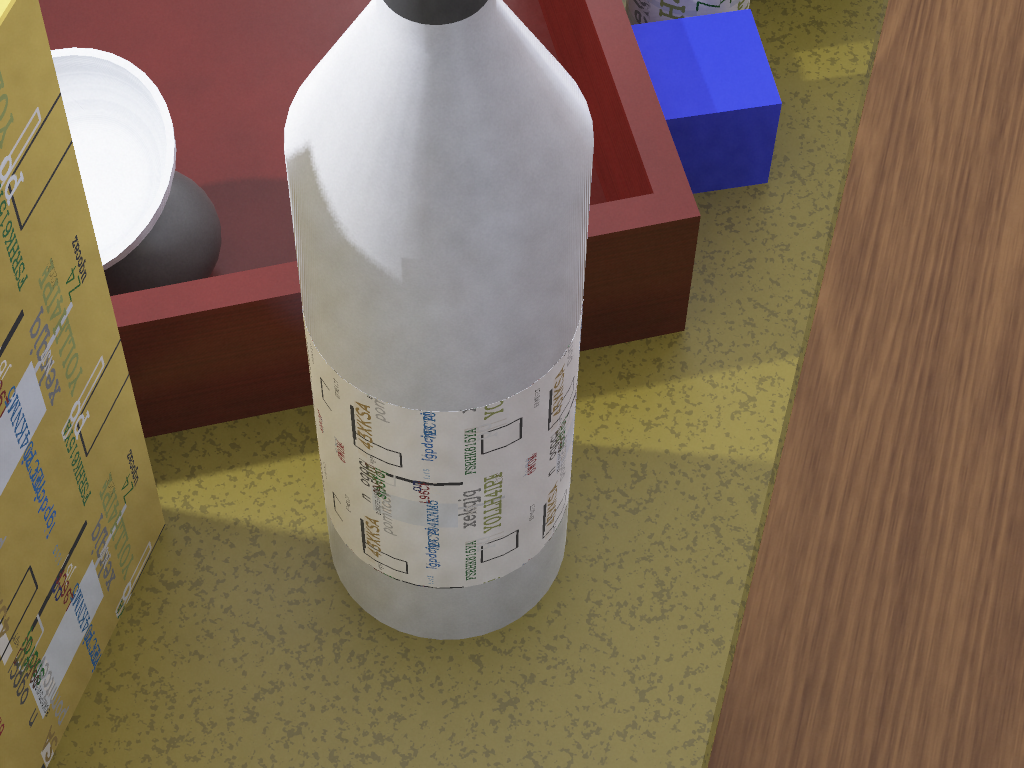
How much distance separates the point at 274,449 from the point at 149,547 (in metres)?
0.06

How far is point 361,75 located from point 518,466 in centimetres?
16.9

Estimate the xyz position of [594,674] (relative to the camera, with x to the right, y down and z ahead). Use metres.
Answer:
(0.030, 0.104, 0.791)

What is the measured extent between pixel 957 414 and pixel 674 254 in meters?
0.90

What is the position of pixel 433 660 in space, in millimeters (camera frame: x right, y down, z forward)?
(-28, 99, 793)

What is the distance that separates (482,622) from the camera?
790 mm

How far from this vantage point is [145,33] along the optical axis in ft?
3.11

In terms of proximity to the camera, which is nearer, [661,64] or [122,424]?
[122,424]

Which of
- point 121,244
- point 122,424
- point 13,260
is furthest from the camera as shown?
point 121,244

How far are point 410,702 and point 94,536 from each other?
127mm

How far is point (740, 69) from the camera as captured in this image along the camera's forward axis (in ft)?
2.89

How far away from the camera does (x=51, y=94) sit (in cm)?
60.8

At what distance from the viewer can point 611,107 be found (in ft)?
2.81

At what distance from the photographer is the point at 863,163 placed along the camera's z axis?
1.81 m

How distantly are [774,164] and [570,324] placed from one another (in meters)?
0.27

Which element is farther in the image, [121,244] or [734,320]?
[734,320]

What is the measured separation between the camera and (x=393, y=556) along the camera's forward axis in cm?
75.1

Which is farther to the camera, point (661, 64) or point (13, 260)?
point (661, 64)

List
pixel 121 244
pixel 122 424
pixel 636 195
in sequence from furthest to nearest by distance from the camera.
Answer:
pixel 636 195
pixel 121 244
pixel 122 424

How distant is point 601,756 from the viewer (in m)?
0.77

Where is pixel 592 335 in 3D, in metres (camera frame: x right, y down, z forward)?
(0.031, -0.019, 0.859)

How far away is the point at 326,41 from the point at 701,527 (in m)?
0.28

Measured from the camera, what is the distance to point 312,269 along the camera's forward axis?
0.64 m
